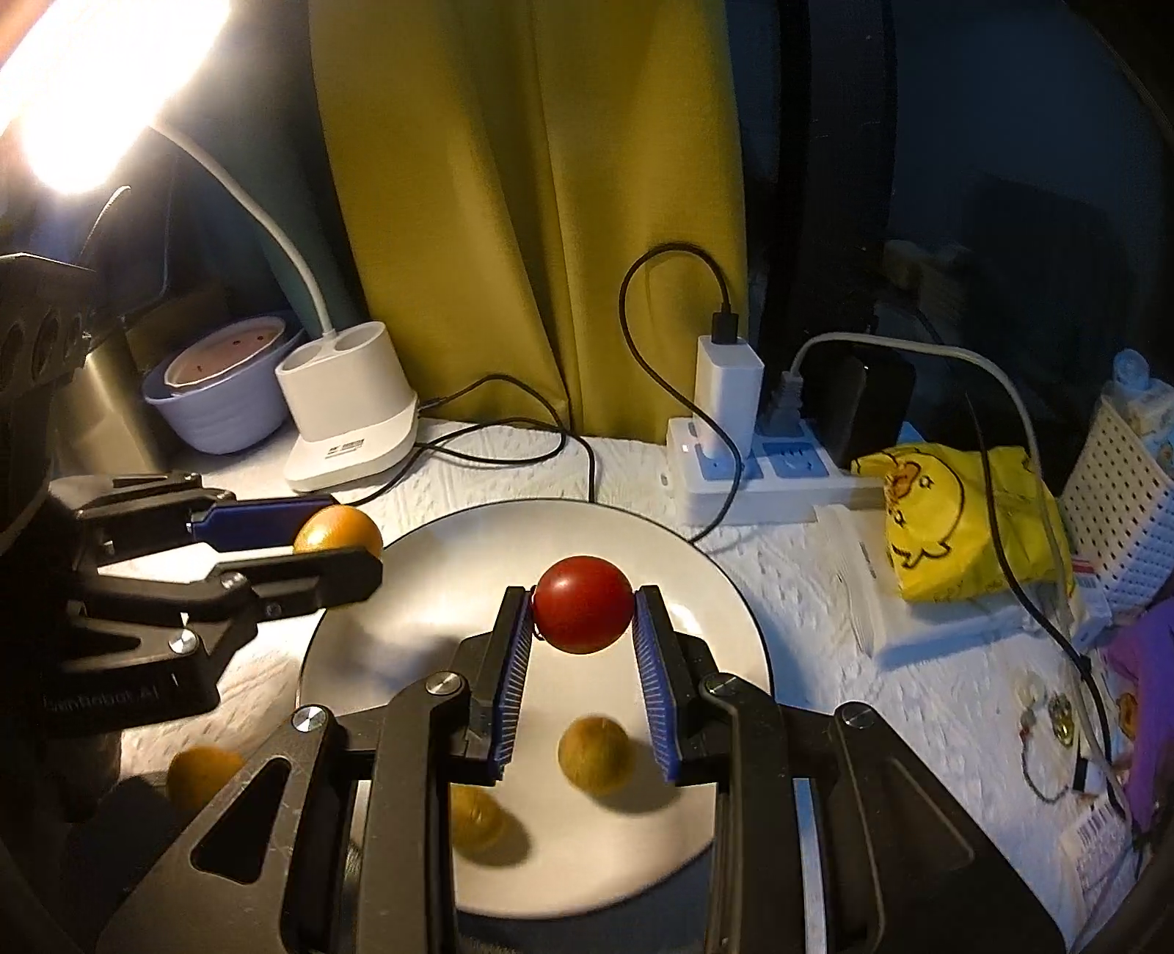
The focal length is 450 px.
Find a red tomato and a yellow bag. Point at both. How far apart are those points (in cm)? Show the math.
Red tomato: pixel (585, 604), depth ≈ 11.3 cm
Yellow bag: pixel (943, 558), depth ≈ 15.0 cm
Difference across the image ≈ 15.9 cm
Depth difference = 15.0 - 11.3 = 3.7 cm
Straight-line distance = √(difference across the image² + depth difference²) = √(15.9² + 3.7²) = 16.3 cm
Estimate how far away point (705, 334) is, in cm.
24.0
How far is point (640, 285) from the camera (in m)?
0.233
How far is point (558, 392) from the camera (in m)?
0.313
